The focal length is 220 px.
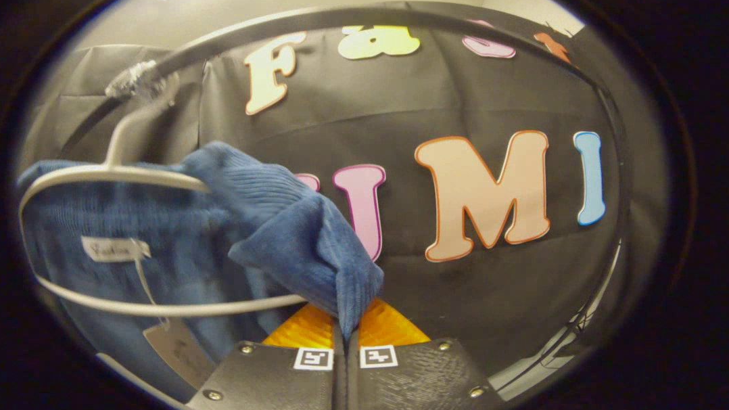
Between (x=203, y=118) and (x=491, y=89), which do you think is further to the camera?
(x=203, y=118)

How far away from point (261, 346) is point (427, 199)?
44.3cm

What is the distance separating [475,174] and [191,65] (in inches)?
43.75

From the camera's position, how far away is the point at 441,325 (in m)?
0.468

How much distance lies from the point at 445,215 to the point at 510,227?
173 mm

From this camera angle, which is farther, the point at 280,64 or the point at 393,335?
the point at 280,64

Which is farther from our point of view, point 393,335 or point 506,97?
point 506,97

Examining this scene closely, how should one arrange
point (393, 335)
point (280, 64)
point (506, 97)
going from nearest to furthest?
point (393, 335) → point (506, 97) → point (280, 64)

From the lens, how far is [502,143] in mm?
404

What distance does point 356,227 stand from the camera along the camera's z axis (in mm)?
499

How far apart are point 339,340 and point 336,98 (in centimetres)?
55.0

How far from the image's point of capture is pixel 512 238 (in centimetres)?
42.5

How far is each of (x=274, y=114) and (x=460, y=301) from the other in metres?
0.754

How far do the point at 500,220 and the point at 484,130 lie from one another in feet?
0.769

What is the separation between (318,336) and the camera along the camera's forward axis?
7.8 centimetres

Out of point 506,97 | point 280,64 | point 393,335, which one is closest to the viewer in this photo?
point 393,335

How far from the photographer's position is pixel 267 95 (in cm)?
51.8

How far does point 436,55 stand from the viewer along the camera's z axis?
42.6 centimetres

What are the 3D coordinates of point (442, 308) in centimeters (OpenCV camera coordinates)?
(20.4, 29.7, 46.9)

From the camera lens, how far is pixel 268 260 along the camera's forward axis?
9.7cm

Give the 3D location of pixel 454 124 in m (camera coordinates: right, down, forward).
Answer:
(0.208, -0.203, 0.428)

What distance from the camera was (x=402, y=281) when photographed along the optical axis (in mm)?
488

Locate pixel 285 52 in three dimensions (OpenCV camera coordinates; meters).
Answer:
(-0.240, -0.559, 0.496)
